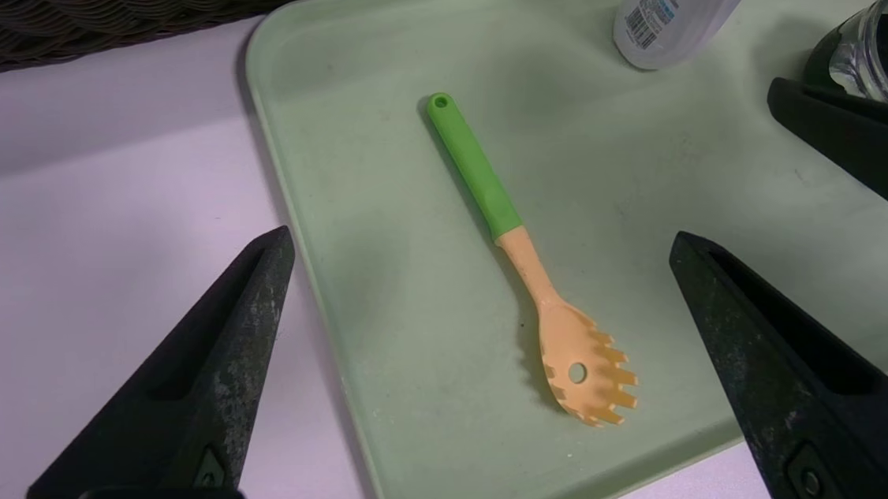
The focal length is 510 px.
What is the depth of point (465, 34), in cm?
26.4
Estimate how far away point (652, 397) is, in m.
0.25
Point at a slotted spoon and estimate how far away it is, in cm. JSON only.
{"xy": [525, 257], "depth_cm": 23.6}
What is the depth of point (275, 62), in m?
0.24
